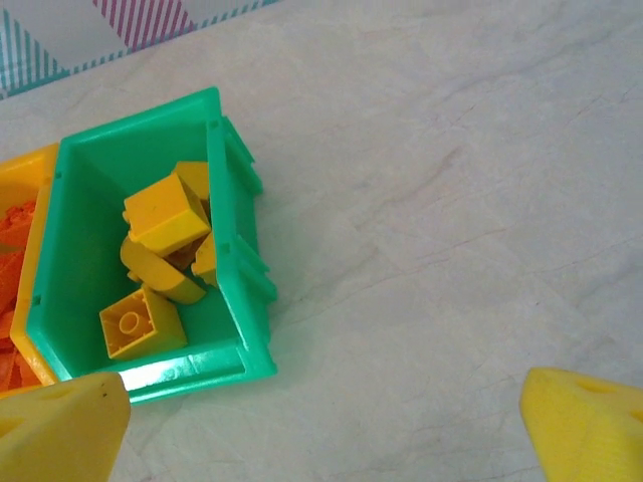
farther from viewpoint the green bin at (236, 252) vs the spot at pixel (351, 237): the spot at pixel (351, 237)
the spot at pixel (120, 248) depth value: 29.1 cm
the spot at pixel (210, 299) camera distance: 27.8 cm
